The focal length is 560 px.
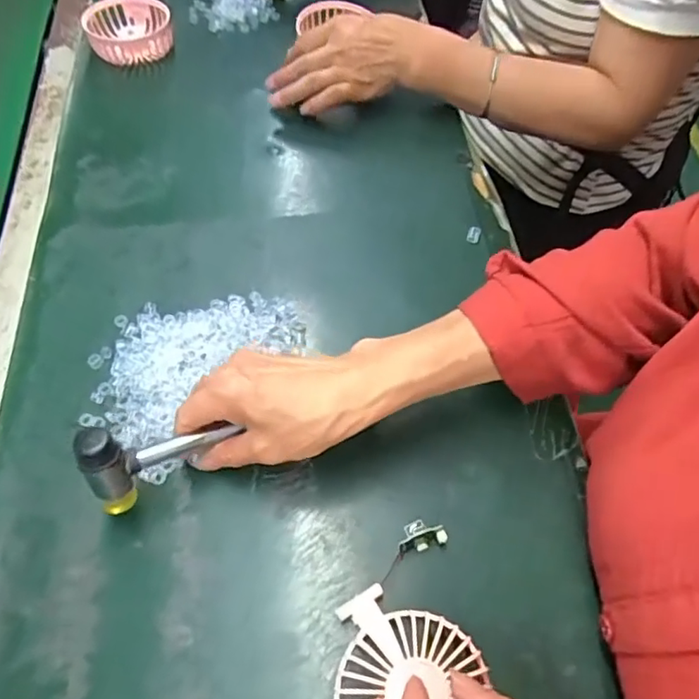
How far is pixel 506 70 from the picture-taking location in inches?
21.88

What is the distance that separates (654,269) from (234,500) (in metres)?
0.301

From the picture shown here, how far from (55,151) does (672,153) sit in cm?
69.8

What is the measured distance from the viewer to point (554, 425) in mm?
403

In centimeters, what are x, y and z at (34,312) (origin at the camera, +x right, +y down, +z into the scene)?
(-24.6, -2.6, 46.0)

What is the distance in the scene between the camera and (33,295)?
0.469 meters

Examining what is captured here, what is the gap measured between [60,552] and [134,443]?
0.264 feet

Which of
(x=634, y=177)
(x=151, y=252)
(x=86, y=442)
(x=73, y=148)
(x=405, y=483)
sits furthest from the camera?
(x=634, y=177)

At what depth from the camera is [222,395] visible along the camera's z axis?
1.061 ft

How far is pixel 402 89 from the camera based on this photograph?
584 mm

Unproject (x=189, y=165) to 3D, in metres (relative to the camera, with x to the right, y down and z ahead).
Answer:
(-0.147, -0.168, 0.549)

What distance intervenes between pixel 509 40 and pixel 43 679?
2.341 ft

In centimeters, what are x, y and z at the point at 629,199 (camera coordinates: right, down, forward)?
(36.4, -19.1, 72.8)

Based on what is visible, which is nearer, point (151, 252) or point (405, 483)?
point (405, 483)

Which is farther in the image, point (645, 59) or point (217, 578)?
point (645, 59)

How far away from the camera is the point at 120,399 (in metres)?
0.413

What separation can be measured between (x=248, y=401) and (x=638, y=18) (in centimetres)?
47.0

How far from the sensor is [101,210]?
1.688 feet

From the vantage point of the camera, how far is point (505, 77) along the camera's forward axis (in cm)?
55.3

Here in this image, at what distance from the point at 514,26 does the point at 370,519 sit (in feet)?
1.817

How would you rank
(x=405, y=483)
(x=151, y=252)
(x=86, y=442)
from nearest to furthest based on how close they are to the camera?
(x=86, y=442) → (x=405, y=483) → (x=151, y=252)

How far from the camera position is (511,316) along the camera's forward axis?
1.124 feet

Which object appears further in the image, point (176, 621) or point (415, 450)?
point (415, 450)
